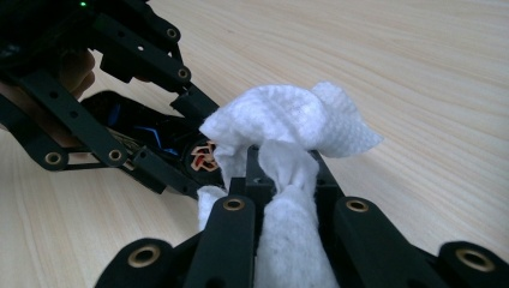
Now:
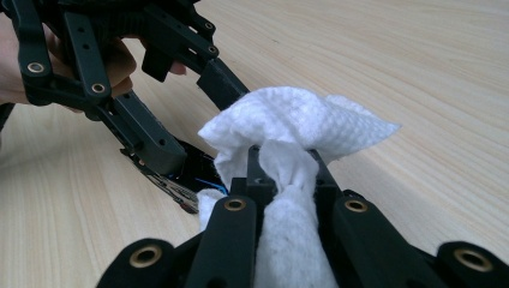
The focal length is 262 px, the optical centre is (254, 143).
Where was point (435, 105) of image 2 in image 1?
[379, 82]
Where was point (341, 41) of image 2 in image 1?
[294, 28]
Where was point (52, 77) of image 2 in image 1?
moved
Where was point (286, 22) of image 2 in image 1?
[242, 13]
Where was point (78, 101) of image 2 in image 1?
moved
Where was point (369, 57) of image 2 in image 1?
[320, 41]
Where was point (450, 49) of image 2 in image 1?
[394, 31]
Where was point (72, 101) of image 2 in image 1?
moved
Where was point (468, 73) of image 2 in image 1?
[410, 52]
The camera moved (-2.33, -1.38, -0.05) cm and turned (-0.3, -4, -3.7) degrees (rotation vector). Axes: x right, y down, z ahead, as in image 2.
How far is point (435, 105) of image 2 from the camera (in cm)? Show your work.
Match in image 1: (379, 82)
Lens distortion: small
With the camera's turn undone = (379, 82) rotated by (0.3, 4, 3.7) degrees = (406, 87)
Disparity in x = 406 - 435 = -29 px
Pixels from centre = 406 - 254 = 152 px
Depth = (focal length * move right - pixels from centre * move ahead) / disparity = (262 * (-2.33) - 152 * (-0.05)) / (-29) = (-610.46 - (-7.6)) / (-29) = -602.86 / (-29) = 20.8 cm
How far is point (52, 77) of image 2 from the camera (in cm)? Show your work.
Match in image 1: it moved, so can't triangulate
Depth by eye ≈ 10.9 cm
